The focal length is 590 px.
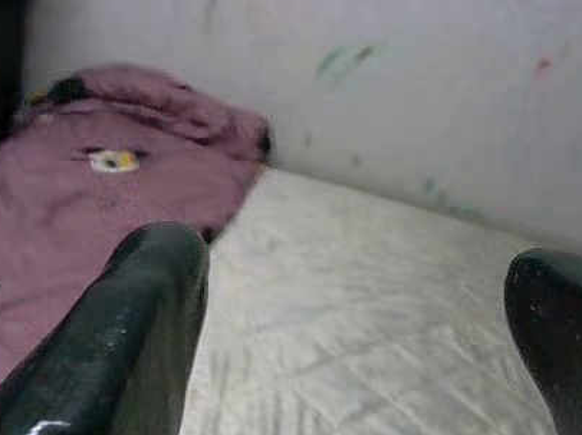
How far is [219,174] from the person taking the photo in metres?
1.173

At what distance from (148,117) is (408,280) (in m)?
0.671

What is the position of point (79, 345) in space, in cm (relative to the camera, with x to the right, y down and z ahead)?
(-2.3, 1.4, 6.5)

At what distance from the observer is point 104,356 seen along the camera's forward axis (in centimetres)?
6.3

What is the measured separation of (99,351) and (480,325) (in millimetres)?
963

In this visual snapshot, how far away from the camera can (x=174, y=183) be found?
1092mm

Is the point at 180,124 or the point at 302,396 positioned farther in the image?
the point at 180,124

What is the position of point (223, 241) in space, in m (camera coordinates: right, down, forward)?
(-0.116, 0.042, 1.005)

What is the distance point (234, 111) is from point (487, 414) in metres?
0.831

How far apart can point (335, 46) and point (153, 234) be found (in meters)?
1.266

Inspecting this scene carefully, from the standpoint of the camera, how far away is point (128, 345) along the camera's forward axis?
6.6cm

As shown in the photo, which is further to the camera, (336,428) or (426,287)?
(426,287)

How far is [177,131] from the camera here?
1282 mm

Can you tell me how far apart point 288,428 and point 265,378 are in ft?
0.269

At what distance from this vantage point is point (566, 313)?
0.080 meters

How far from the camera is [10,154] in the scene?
1.043 m

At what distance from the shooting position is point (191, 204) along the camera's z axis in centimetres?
103.2

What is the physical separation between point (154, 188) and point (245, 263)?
23.2cm

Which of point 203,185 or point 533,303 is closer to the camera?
point 533,303

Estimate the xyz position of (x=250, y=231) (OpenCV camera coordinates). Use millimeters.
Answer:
(-73, 26, 1062)

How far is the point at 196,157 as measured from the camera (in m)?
1.220

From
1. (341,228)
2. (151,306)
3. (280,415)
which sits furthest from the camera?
(341,228)

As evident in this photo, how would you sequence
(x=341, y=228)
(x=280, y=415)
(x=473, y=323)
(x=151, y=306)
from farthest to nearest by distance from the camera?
(x=341, y=228), (x=473, y=323), (x=280, y=415), (x=151, y=306)
